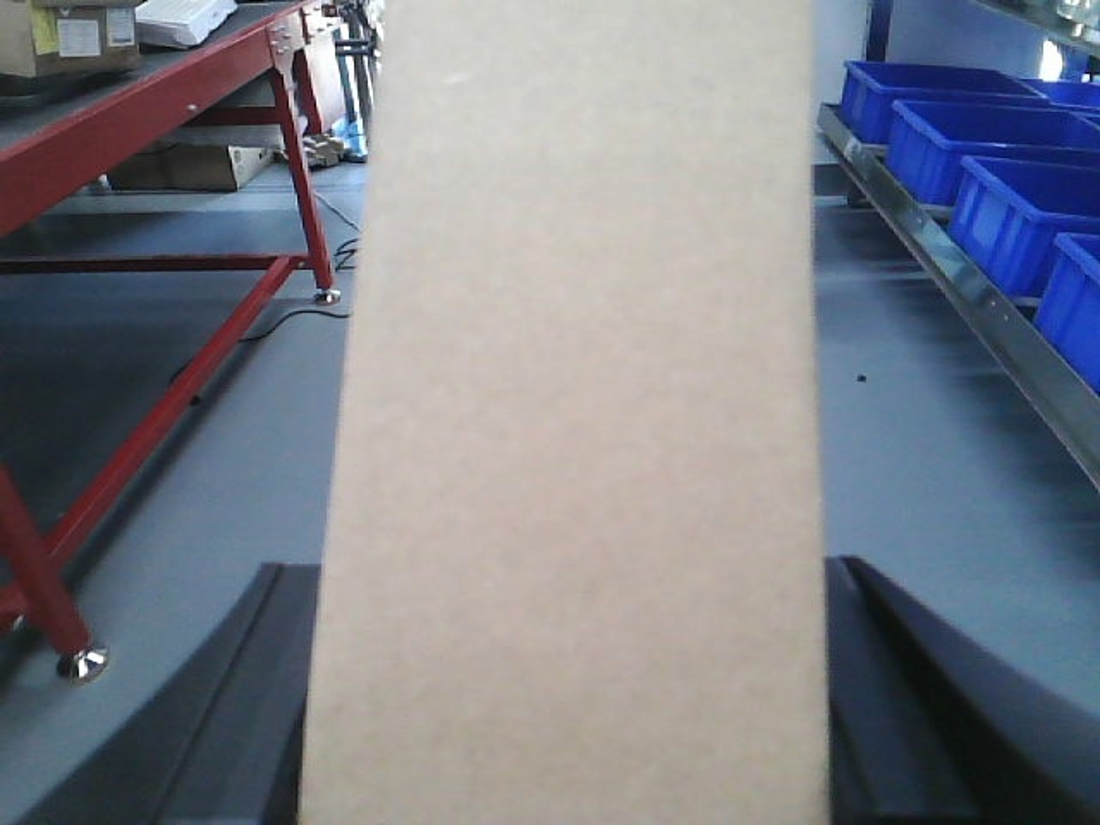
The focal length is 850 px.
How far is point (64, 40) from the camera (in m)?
1.426
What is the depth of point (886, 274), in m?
2.507
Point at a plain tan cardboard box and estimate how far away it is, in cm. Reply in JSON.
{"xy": [576, 415], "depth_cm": 7.9}
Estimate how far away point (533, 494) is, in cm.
7.7
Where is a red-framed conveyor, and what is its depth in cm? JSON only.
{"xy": [121, 121], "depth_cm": 152.1}
